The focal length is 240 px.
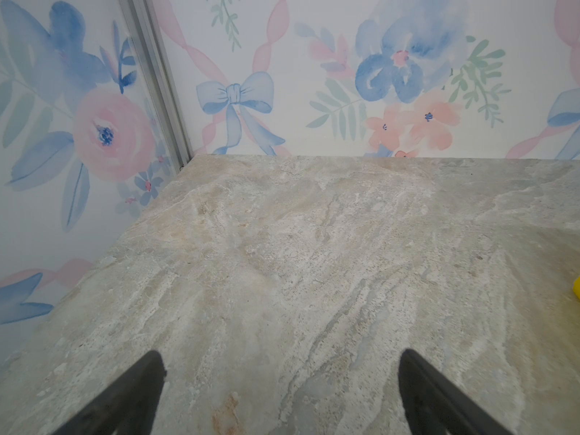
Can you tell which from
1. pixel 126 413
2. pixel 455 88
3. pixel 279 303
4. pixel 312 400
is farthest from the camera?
pixel 455 88

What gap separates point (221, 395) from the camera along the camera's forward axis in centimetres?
16.9

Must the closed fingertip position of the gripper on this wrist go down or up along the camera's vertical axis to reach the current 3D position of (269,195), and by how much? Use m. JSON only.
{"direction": "up", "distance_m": 0.082}

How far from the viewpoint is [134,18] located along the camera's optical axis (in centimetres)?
35.8

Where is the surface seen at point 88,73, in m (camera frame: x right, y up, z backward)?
(-0.258, 0.172, -0.305)

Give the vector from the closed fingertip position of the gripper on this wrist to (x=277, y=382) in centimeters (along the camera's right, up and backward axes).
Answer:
(-0.6, -5.9, -8.1)

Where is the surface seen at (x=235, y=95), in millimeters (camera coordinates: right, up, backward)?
(-98, 201, -432)

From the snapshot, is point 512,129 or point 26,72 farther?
point 512,129

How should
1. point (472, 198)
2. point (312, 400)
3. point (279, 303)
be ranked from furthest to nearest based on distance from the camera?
1. point (472, 198)
2. point (279, 303)
3. point (312, 400)

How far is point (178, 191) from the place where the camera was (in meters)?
0.374

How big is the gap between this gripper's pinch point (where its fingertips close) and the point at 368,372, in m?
0.116

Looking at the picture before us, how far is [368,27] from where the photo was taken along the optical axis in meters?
0.360

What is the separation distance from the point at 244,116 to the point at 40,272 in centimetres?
35.5

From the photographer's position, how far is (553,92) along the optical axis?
37.3cm

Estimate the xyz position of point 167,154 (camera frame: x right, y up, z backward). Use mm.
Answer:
(-239, 115, -469)

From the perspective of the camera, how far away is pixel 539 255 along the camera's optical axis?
25.6cm

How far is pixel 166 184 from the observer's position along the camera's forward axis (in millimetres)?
471

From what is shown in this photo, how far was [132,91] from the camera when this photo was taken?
376 millimetres

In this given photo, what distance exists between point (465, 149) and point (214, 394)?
19.47 inches

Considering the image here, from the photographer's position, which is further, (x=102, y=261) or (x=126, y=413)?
(x=102, y=261)

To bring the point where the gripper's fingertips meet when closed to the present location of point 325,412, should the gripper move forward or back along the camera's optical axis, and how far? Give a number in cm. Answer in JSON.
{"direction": "forward", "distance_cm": 6.7}

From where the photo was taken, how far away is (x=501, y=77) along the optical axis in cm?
37.1

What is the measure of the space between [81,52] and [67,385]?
34.4 centimetres

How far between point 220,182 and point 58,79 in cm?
21.4

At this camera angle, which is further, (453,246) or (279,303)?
(453,246)

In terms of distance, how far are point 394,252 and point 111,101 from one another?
420 millimetres

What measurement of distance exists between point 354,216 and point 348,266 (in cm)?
7.9
